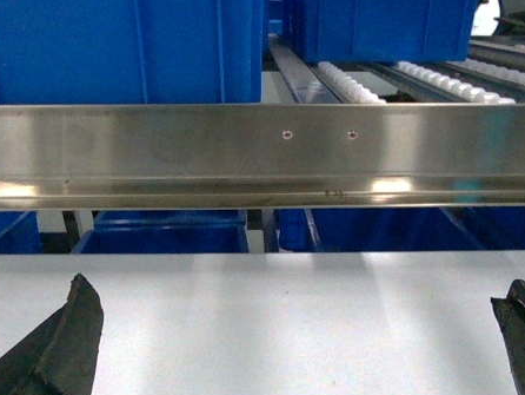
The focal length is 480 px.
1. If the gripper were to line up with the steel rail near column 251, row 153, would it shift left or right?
Left
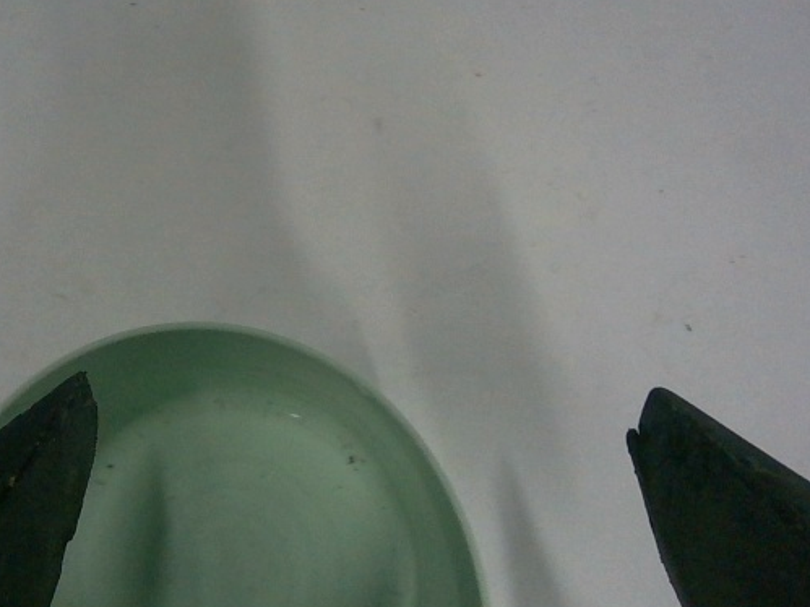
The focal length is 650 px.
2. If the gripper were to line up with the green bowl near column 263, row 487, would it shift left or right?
Left
